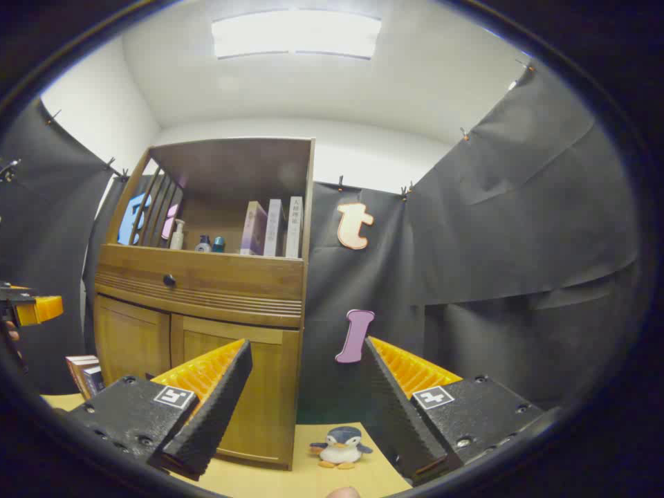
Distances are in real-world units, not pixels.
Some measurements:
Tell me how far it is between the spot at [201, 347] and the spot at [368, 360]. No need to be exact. Around 38 cm.
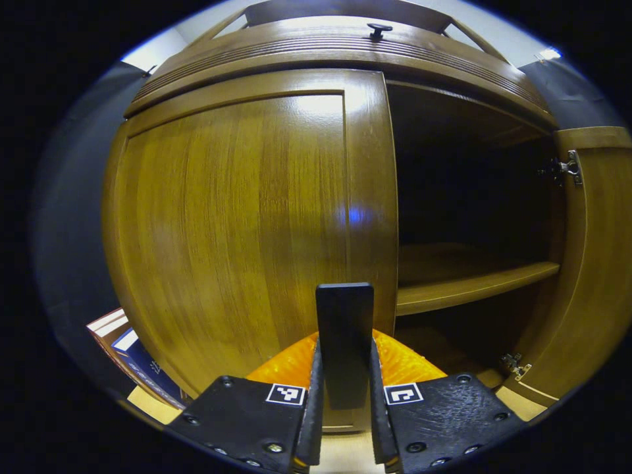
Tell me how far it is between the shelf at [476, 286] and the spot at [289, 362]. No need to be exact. Around 17 cm.
